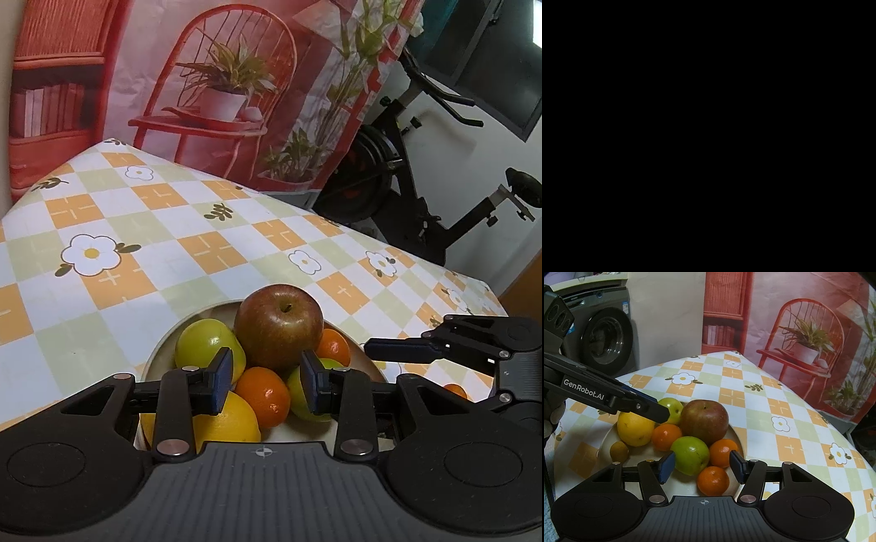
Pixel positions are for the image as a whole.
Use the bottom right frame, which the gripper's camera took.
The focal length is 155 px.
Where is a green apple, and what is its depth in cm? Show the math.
Pixel: (690, 454)
Endpoints: (686, 436), (696, 475)
Size in the image = √((696 - 686)² + (475 - 436)²) = 40 px
Actual size ≈ 4.7 cm
Distance = focal length · actual size / size in the image = 155 · 4.7 / 40 = 18.2 cm
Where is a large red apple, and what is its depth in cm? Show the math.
Pixel: (704, 420)
Endpoints: (682, 410), (726, 431)
Size in the image = √((726 - 682)² + (431 - 410)²) = 49 px
Actual size ≈ 6.4 cm
Distance = focal length · actual size / size in the image = 155 · 6.4 / 49 = 20.2 cm
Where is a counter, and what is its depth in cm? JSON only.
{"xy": [772, 405], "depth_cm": 31.4}
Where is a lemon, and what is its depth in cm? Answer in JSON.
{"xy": [635, 428], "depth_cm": 18.0}
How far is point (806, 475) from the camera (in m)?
0.067
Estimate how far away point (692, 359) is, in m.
0.444
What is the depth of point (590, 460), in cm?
18.8
